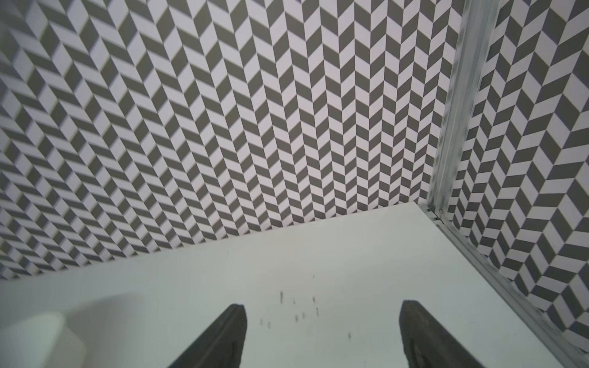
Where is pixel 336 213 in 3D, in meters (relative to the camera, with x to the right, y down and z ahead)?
(0.079, 0.054, 0.487)

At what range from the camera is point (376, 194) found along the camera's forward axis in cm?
47.6

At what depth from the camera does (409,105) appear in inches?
15.38

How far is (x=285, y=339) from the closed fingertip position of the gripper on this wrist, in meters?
0.218

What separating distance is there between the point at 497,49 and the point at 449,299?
354 mm

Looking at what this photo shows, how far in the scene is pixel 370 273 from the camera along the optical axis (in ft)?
1.083

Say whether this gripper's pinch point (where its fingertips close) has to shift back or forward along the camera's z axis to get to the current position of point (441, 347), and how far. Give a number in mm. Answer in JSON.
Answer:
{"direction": "back", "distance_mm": 36}

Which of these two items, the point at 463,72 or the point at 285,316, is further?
the point at 463,72

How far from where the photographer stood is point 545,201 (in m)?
0.281

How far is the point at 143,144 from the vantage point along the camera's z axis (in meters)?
0.372

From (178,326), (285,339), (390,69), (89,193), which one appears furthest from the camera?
(89,193)

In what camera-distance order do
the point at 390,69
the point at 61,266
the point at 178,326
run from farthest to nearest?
the point at 61,266, the point at 390,69, the point at 178,326

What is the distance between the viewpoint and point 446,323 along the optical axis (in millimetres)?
257

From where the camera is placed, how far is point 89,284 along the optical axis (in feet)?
1.254

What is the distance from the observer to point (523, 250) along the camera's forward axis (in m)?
0.319

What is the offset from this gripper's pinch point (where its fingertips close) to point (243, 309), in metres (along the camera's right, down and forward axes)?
(-0.031, 0.006, 0.009)

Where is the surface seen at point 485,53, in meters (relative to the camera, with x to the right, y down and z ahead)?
(0.291, -0.203, 0.329)

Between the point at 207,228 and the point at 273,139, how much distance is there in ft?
0.808

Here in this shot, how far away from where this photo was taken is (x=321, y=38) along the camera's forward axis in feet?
1.066

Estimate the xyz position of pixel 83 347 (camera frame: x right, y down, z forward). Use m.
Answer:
(-0.309, 0.206, 0.289)

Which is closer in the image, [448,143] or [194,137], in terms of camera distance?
[194,137]

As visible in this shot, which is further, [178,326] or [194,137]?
[194,137]

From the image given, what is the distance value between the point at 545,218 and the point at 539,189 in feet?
0.123

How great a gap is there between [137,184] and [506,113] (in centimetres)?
65.2

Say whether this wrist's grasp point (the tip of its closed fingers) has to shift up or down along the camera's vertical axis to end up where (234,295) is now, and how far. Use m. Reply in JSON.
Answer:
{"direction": "down", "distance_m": 0.107}

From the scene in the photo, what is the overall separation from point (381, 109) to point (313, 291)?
1.066ft

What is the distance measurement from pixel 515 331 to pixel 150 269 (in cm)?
56.6
